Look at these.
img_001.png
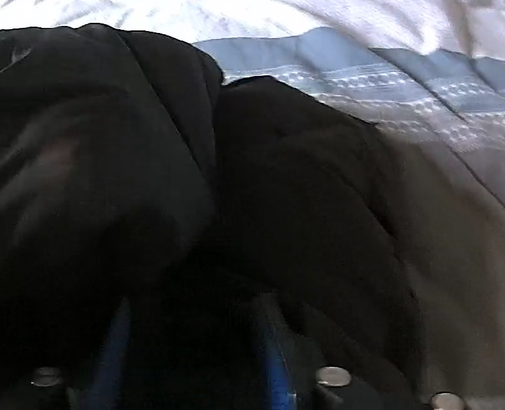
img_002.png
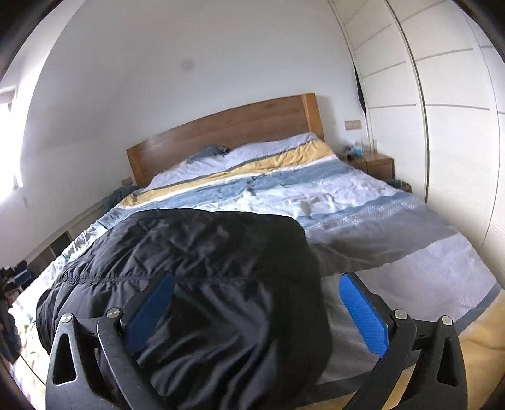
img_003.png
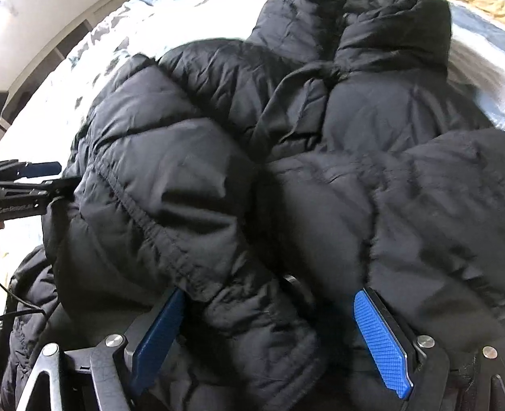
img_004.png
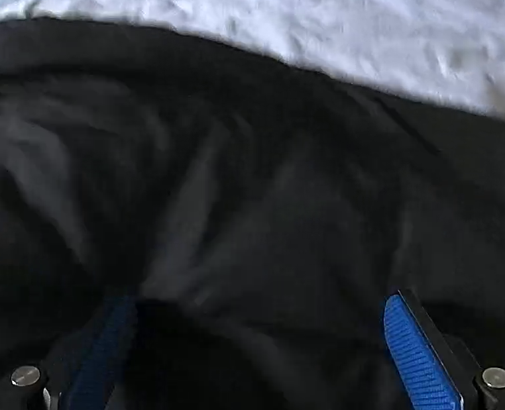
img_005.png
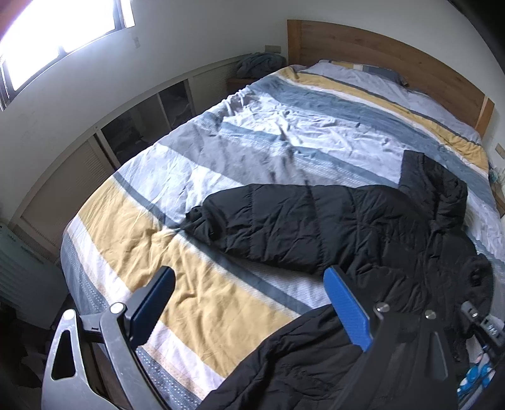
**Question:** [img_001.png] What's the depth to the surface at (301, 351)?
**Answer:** 0.09 m

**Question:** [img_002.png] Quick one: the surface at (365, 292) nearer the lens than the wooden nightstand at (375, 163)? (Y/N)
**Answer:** Y

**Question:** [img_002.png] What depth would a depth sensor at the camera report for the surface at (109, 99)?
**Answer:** 1.34 m

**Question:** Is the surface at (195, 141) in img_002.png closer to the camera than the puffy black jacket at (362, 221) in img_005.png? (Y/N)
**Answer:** N

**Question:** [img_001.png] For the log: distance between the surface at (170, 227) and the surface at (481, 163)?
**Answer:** 0.21 m

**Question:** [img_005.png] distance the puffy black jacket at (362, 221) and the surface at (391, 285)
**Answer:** 0.15 m

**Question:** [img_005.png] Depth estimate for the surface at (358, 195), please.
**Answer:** 0.41 m

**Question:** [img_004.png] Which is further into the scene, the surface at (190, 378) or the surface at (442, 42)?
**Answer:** the surface at (442, 42)

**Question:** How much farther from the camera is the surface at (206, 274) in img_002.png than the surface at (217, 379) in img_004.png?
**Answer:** 0.07 m

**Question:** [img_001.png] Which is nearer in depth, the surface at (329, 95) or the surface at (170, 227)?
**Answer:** the surface at (170, 227)

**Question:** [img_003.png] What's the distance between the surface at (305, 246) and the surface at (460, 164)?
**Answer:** 0.11 m

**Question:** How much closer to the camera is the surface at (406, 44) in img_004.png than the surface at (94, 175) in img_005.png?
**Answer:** 0.66 m

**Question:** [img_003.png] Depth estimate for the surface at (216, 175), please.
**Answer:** 0.12 m

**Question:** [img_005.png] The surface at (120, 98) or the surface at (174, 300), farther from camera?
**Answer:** the surface at (120, 98)

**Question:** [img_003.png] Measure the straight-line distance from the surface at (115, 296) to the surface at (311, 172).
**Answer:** 0.13 m

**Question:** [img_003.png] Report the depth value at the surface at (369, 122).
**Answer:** 0.19 m

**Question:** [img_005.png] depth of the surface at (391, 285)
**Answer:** 0.27 m

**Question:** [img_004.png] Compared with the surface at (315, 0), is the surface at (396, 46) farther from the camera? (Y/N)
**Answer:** N

